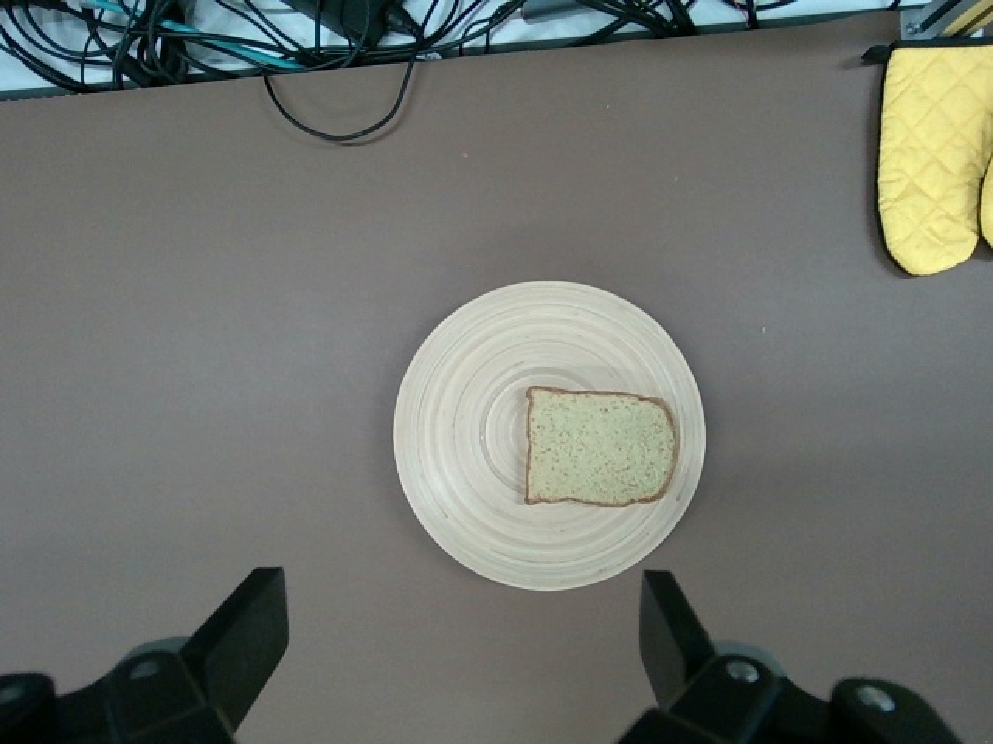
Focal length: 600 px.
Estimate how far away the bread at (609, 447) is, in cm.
57.6
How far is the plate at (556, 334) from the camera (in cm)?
58.5
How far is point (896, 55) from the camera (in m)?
0.60
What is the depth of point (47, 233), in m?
0.63
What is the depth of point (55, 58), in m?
0.63
